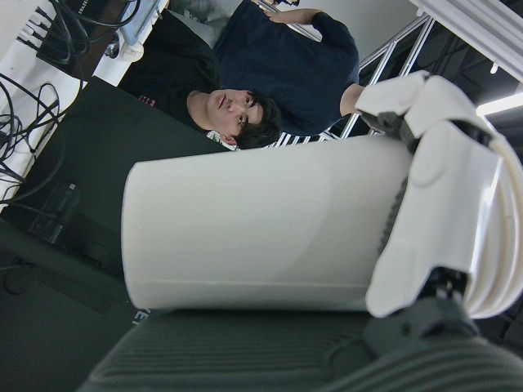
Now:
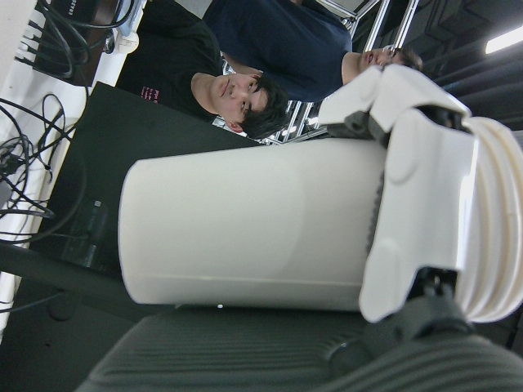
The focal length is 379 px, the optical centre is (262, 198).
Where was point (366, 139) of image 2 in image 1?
moved
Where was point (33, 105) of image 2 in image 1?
[30, 90]
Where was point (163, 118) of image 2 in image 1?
[147, 117]
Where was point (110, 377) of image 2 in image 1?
on the gripper
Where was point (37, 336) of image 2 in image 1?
out of view
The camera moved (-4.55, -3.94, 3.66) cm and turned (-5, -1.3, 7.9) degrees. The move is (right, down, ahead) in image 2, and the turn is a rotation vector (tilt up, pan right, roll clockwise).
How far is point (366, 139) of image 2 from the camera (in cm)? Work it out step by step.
In image 1: it moved, so can't triangulate
Depth by eye ≈ 11.7 cm
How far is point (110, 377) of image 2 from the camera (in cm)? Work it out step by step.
In image 1: it moves with the camera, so can't triangulate
Depth by eye ≈ 9.0 cm
